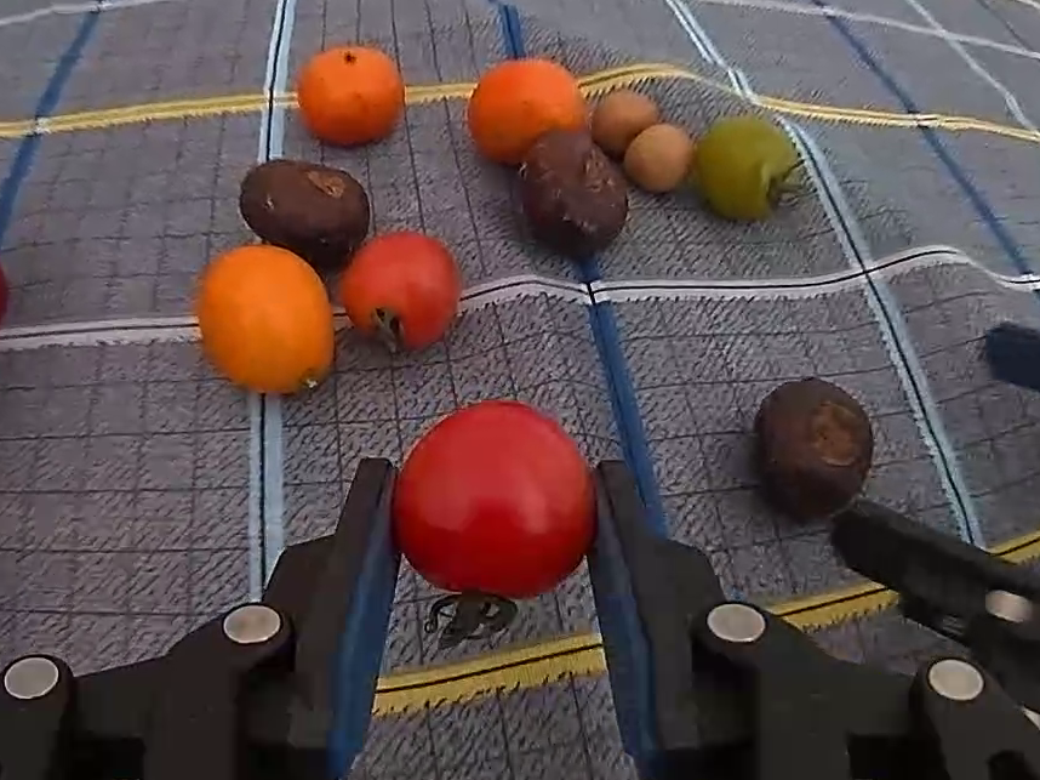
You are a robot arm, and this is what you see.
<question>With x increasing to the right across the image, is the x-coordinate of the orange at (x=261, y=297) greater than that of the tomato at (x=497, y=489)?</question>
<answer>No</answer>
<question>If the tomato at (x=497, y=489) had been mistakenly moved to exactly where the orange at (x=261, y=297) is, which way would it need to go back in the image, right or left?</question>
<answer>Right</answer>
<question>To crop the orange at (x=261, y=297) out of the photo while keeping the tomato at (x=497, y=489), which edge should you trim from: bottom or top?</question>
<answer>Top</answer>
